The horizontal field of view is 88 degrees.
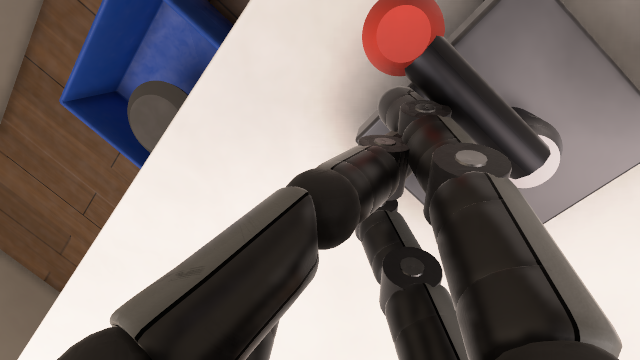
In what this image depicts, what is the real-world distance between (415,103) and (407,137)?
0.017 meters

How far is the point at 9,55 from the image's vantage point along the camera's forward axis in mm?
1017

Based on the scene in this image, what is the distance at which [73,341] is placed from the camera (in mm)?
322

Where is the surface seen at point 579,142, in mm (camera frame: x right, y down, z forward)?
(106, -15, 135)

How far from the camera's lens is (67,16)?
3.221 feet

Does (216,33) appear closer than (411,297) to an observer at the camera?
No

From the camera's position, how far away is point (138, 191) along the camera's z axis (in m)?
0.234

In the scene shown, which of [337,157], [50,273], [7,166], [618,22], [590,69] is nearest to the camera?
[337,157]

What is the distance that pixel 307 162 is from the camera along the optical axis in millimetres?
200

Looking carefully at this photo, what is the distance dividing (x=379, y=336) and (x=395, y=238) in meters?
0.166

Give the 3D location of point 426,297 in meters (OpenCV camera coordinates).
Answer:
(0.029, 0.032, 0.090)

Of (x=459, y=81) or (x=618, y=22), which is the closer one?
(x=459, y=81)

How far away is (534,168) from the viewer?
0.109 metres

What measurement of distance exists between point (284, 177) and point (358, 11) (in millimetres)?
101

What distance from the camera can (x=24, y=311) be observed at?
54.40 inches

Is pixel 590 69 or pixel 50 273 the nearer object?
pixel 590 69

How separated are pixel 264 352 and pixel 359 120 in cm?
13.0

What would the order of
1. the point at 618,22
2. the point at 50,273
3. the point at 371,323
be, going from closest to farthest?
the point at 618,22
the point at 371,323
the point at 50,273

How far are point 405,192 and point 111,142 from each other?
92.8 cm

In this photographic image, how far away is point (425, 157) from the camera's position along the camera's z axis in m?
0.088

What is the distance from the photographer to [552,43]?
0.124 meters

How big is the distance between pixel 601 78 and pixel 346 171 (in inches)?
4.54

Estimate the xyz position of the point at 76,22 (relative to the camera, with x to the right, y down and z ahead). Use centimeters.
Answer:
(-72.0, -46.6, 98.4)
